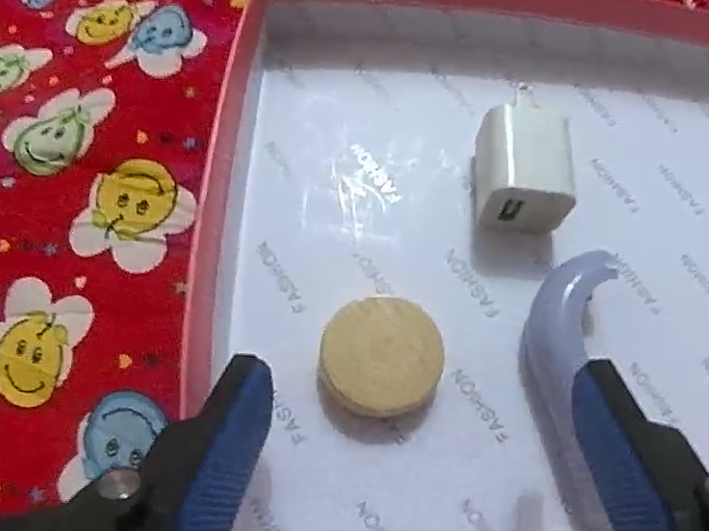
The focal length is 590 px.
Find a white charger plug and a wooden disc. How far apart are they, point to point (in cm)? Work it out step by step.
White charger plug: at (523, 174), depth ~ 15.6 cm
Wooden disc: at (381, 364), depth ~ 14.0 cm
Gap across the image ~ 6.0 cm
Depth gap = 15.6 - 14.0 = 1.6 cm
Total distance = sqrt(gap across the image**2 + depth gap**2) = sqrt(6.0**2 + 1.6**2) = 6.2 cm
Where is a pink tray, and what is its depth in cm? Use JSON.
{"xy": [224, 174], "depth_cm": 14.7}
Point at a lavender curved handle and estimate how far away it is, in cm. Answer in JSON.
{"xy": [562, 358], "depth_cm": 14.3}
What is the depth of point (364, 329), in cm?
14.3
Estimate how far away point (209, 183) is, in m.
0.13
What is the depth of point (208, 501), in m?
0.08
